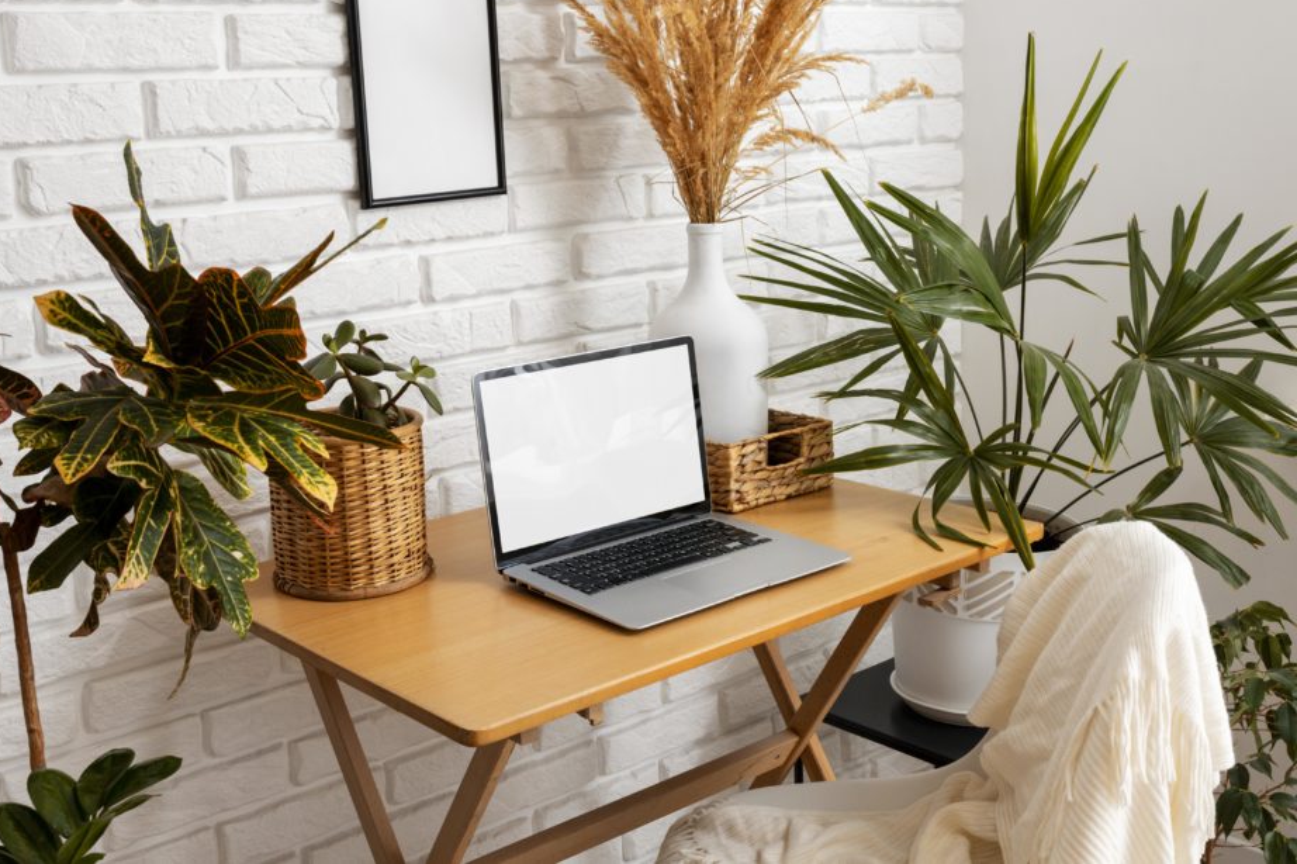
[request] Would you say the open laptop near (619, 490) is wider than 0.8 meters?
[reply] no
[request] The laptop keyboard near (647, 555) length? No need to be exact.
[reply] Somewhere around 0.3 meters.
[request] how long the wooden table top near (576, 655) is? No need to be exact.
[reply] 0.8 meters, roughly.
